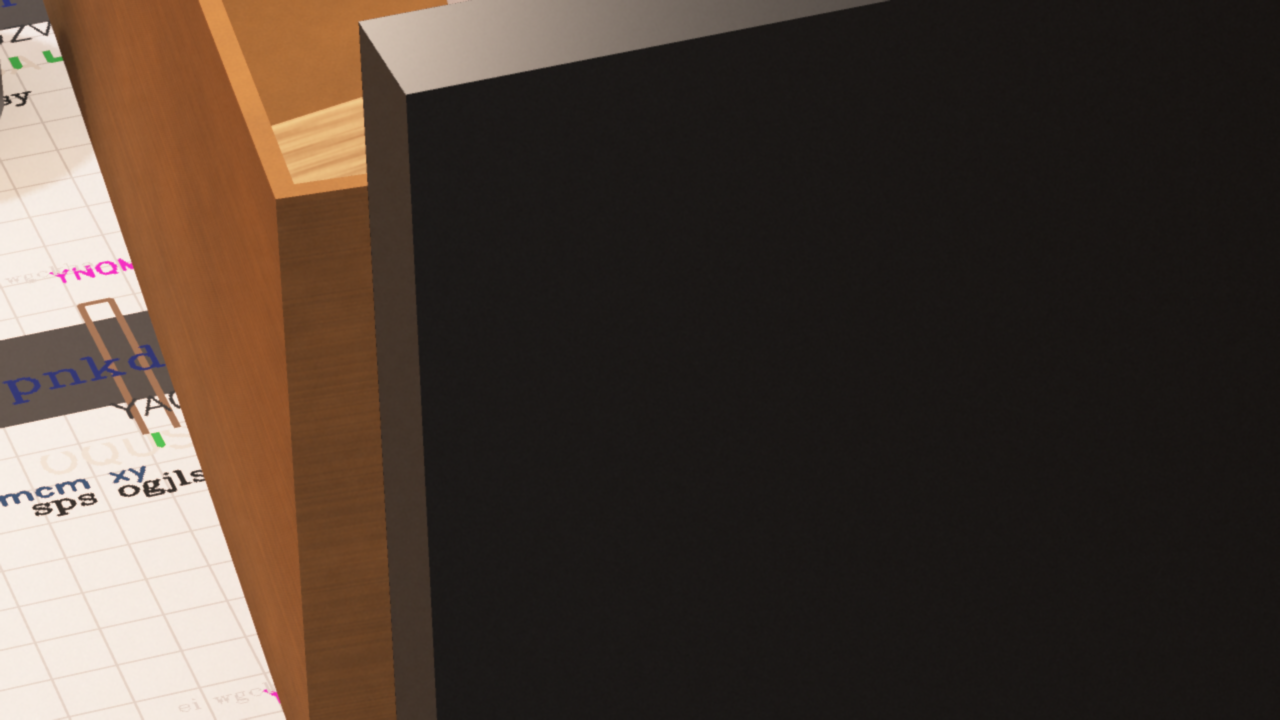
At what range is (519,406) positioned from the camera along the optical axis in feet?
2.386

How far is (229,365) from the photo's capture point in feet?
4.479

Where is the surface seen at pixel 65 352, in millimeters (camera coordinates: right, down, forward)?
(-155, -2, 1504)

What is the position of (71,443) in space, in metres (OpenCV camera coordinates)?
(-0.150, 0.022, 1.467)

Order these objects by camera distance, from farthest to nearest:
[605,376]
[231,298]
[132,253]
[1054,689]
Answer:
[132,253] → [231,298] → [1054,689] → [605,376]

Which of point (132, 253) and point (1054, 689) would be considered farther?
point (132, 253)

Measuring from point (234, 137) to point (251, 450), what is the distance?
0.093 metres

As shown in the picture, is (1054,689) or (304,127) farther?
(304,127)

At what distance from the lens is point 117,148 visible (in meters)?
1.533

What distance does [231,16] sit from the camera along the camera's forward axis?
5.421ft

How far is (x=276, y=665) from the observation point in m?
1.364

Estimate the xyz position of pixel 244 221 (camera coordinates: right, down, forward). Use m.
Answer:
(-0.092, -0.032, 1.297)

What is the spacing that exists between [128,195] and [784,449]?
0.797m

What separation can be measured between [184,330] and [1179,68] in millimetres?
735

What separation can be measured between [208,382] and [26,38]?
0.269 metres

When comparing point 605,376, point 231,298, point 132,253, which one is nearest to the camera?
point 605,376

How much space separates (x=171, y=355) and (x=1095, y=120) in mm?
770

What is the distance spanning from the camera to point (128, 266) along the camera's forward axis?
5.055ft

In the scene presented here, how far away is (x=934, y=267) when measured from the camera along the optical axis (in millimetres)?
739

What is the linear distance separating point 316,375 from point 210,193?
0.324 ft

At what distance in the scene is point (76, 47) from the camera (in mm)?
1597

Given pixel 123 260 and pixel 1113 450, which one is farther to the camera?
pixel 123 260

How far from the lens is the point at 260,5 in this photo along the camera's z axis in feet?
5.439
